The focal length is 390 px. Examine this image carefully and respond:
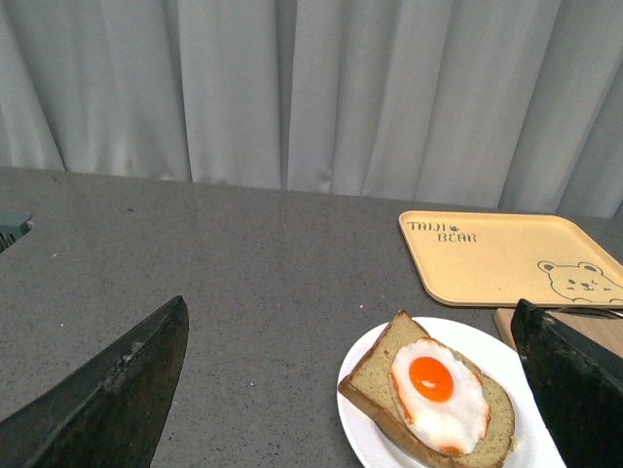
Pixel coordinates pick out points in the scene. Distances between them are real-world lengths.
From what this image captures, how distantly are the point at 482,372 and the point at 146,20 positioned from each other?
658 mm

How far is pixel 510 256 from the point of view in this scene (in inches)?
23.31

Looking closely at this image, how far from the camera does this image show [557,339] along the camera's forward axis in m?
0.082

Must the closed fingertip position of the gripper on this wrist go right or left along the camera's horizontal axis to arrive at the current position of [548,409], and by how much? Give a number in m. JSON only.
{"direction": "right", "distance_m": 0.042}

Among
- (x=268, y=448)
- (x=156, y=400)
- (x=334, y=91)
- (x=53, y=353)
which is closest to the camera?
(x=156, y=400)

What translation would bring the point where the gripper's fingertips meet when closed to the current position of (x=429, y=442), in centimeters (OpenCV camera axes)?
(8.4, 14.2, 20.5)

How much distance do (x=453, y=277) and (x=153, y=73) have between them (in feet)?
1.875

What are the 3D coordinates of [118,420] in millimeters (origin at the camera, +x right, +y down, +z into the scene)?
(-34, 32, 68)

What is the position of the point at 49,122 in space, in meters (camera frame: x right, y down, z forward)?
(-0.490, -0.220, 0.721)

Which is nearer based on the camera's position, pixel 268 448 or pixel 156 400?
pixel 156 400

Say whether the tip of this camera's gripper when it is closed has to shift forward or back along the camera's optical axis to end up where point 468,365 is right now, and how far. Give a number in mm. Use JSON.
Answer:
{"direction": "forward", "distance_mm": 252}

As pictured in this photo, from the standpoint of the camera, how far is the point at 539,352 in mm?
88

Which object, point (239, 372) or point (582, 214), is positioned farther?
point (582, 214)

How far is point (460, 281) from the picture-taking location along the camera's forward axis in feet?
1.751

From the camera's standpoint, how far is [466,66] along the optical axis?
0.593 meters

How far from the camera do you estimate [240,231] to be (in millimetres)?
615

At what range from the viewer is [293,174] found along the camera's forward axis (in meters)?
0.710

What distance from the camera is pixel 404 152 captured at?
671mm

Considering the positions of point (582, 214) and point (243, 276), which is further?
point (582, 214)

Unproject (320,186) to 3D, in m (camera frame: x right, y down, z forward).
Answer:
(0.018, -0.099, 0.725)

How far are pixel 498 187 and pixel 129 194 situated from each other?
669 millimetres

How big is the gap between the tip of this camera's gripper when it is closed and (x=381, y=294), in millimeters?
414

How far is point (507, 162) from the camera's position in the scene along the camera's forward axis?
0.672 m

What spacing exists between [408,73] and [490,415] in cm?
48.8

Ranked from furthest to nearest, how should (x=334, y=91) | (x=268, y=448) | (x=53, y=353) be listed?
1. (x=334, y=91)
2. (x=53, y=353)
3. (x=268, y=448)

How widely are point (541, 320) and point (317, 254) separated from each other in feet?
1.593

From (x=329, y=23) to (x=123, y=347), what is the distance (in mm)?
600
